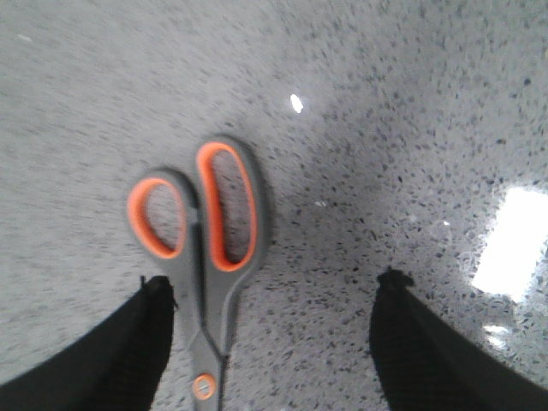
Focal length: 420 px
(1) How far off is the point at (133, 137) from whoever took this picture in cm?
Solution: 23.4 cm.
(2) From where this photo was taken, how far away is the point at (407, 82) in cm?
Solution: 19.2 cm.
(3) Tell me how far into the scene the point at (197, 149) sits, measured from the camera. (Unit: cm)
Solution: 21.8 cm.
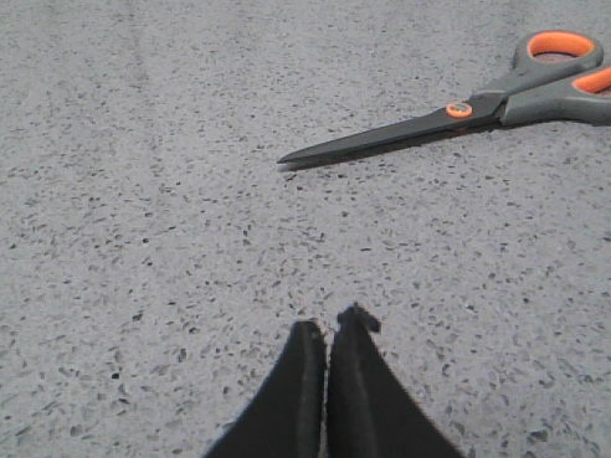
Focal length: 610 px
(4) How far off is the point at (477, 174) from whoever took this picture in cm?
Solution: 23.0 cm.
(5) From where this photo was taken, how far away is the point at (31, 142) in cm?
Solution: 24.9 cm.
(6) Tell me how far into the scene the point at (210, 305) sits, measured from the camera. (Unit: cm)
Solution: 17.9 cm.
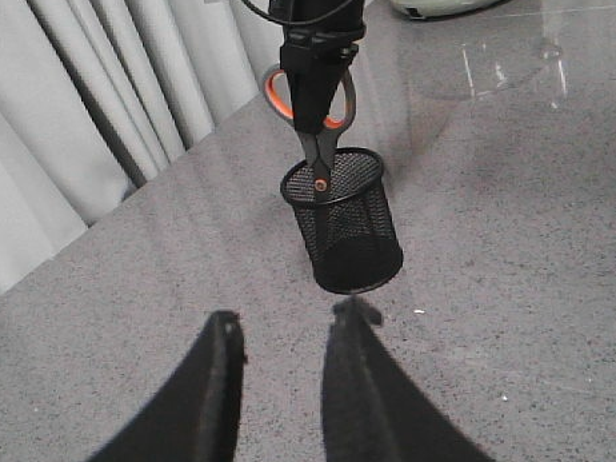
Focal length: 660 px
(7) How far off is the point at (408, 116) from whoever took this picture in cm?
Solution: 80.6 cm.
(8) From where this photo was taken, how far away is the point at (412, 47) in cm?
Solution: 99.5 cm.
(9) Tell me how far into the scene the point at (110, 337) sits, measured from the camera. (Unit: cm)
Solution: 60.3 cm.
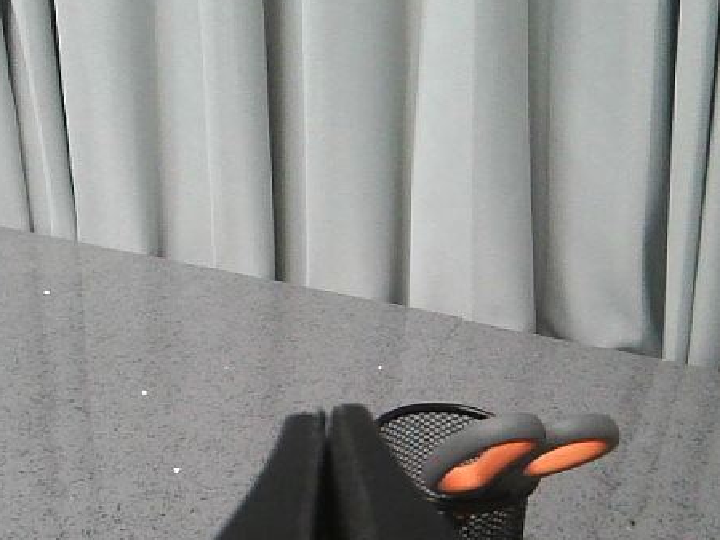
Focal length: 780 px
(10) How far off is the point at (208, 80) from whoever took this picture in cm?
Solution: 79.5 cm.
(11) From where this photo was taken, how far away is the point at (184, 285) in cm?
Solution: 82.9 cm.
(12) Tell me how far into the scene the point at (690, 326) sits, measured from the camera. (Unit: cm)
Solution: 73.5 cm.
